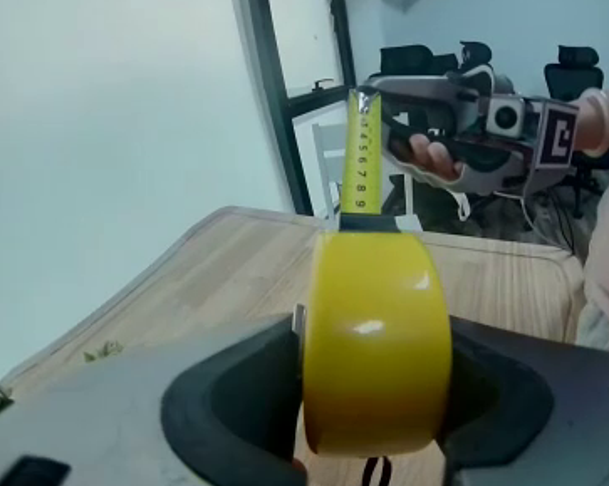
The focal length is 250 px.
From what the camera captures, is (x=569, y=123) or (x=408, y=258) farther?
(x=569, y=123)

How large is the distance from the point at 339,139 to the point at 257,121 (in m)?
0.488

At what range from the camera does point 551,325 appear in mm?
211

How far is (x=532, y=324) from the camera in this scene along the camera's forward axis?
224 millimetres

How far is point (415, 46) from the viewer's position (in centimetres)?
106.5

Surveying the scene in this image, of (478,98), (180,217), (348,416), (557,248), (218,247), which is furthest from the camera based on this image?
(180,217)

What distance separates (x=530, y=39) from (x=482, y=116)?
2571mm

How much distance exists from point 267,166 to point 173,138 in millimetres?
515

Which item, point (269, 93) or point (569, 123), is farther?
point (269, 93)

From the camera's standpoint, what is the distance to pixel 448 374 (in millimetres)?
67

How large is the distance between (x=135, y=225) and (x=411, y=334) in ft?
3.126

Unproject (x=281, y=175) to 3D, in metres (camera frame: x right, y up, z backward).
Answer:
(-0.133, 0.362, -1.334)

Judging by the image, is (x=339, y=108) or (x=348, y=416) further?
(x=339, y=108)

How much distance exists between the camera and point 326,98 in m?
1.449

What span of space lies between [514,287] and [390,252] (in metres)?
0.314

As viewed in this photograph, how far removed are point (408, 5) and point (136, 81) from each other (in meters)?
2.512

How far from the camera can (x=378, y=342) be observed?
0.070 metres

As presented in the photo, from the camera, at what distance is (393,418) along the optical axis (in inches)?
2.76

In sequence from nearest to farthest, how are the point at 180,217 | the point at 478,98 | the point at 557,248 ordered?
1. the point at 478,98
2. the point at 557,248
3. the point at 180,217

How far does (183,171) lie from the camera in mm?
906

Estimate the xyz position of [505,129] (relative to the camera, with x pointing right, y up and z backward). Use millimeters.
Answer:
(148, 80, -137)

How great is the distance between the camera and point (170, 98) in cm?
77.7

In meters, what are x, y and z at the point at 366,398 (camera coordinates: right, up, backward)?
(0.017, -0.047, -0.070)
